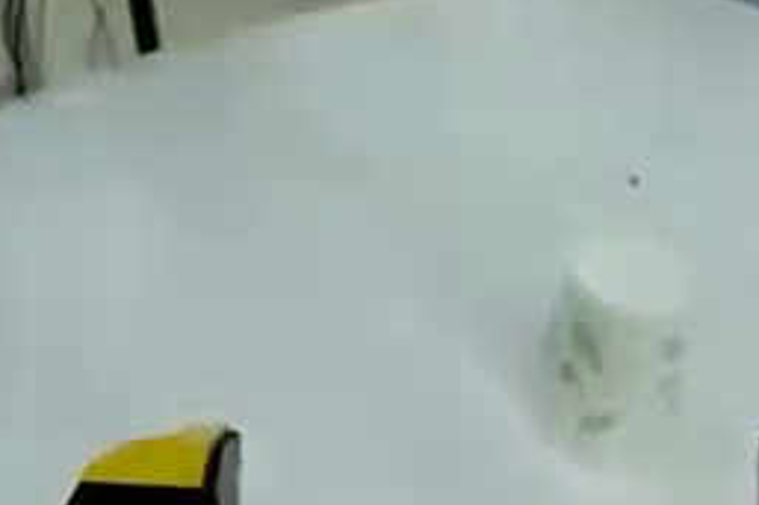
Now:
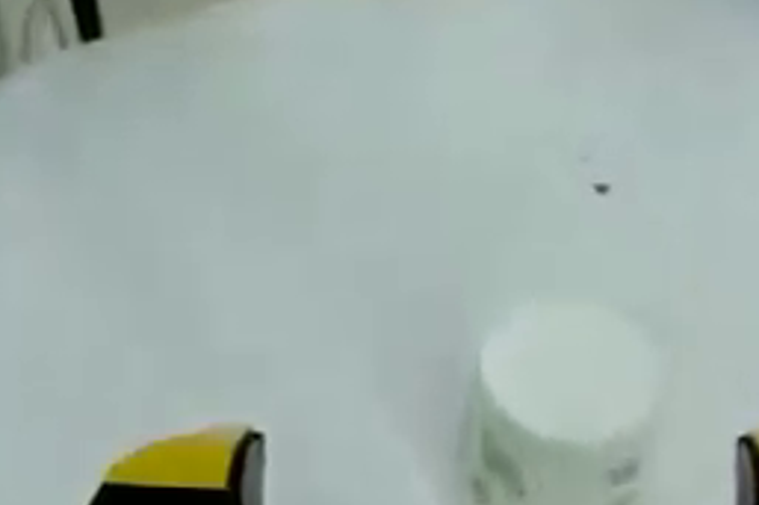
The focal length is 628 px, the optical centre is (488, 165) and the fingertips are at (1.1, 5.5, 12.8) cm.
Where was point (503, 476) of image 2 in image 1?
[586, 354]
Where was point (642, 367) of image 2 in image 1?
[681, 285]
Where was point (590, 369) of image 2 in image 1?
[646, 275]
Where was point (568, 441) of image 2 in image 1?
[635, 314]
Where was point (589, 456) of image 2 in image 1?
[648, 327]
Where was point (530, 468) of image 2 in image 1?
[606, 342]
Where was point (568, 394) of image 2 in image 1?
[630, 285]
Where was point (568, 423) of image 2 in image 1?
[634, 302]
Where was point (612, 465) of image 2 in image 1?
[663, 337]
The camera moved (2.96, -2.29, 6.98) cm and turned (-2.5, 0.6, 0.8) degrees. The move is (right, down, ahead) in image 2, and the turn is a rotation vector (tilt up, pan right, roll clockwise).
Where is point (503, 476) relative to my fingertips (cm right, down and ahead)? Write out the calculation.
Same point in image 1: (586, 354)
Lens distortion: too large to triangulate
Depth ~ 14.6 cm
Right of the camera ~ 0.4 cm
Down from the camera ~ 7.9 cm
From the fingertips = (right, down, depth) - fingertips = (0.4, 7.9, 14.6) - (1.1, 5.5, 12.8) = (-0.7, 2.4, 1.8) cm
Would closing now pinch that exact spot? no
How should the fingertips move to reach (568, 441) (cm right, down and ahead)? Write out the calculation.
Same point in image 1: (635, 314)
Lens distortion: too large to triangulate
Depth ~ 13.4 cm
Right of the camera ~ 1.9 cm
Down from the camera ~ 6.4 cm
From the fingertips = (right, down, depth) - fingertips = (1.9, 6.4, 13.4) - (1.1, 5.5, 12.8) = (0.8, 0.9, 0.6) cm
Would closing now pinch that exact spot? maybe
